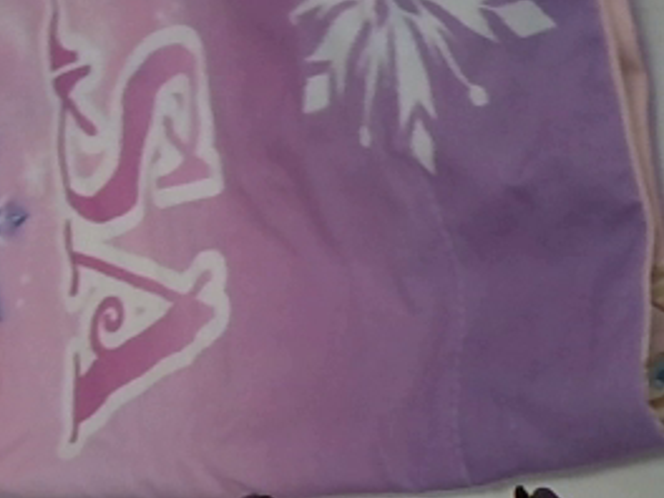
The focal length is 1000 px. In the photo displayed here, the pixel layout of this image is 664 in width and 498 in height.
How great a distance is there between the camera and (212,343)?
269 millimetres

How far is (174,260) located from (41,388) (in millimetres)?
76

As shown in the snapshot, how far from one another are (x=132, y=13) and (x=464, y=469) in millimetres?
165

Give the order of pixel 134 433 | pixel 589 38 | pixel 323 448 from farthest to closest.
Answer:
1. pixel 134 433
2. pixel 323 448
3. pixel 589 38

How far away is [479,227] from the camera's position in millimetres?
216

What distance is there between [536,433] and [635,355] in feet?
0.088

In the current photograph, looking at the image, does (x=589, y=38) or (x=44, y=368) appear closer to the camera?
(x=589, y=38)

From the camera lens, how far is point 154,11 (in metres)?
0.291

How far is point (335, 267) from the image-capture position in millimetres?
244

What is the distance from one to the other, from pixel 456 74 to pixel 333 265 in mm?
54

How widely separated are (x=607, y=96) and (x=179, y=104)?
0.125 metres

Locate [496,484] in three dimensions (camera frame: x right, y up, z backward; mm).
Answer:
(35, -51, -208)

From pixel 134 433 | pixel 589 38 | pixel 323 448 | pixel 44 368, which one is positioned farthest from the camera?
pixel 44 368

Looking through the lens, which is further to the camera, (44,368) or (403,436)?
(44,368)

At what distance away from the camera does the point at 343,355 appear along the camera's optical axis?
239mm

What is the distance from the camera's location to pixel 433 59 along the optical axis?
0.229m

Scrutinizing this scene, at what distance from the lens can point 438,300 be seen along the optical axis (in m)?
0.221

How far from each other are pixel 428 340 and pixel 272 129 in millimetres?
71

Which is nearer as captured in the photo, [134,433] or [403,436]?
[403,436]

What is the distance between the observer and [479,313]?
214 mm

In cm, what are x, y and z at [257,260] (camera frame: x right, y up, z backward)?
(-1.9, -0.4, -26.1)

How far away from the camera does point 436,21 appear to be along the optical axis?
22.9cm

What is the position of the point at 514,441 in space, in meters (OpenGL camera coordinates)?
(0.038, -0.040, -0.202)
